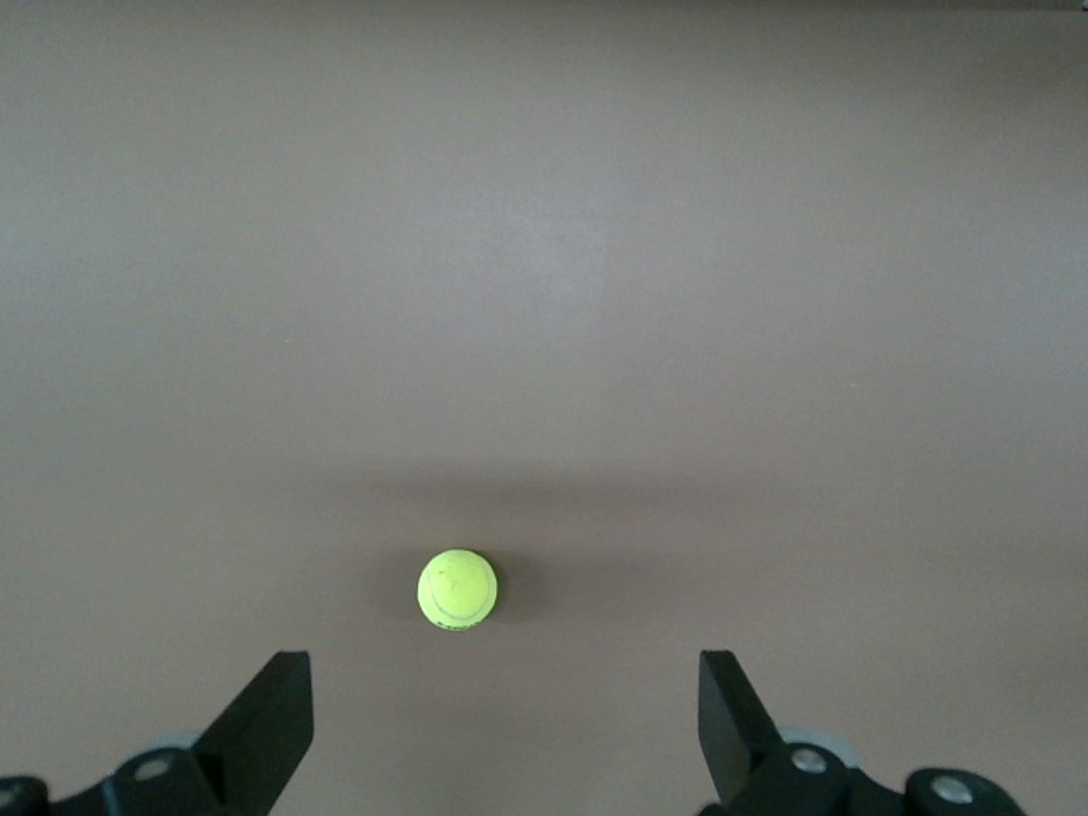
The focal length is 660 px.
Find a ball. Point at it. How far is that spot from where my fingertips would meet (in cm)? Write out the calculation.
Where the fingertips would meet: at (507, 664), depth ≈ 16.4 cm
Ball: at (459, 585), depth ≈ 53.1 cm
Ahead = object depth − fingertip depth = 53.1 − 16.4 = 36.7 cm
Right of the fingertips ≈ -6.2 cm
Down from the fingertips ≈ 7.5 cm
Straight-line distance = √(ahead² + right² + down²) = √(36.7² + (-6.2)² + 7.5²) = 38.0 cm
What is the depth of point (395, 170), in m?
0.55
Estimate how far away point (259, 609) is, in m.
0.59
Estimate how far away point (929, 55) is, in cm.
54.0
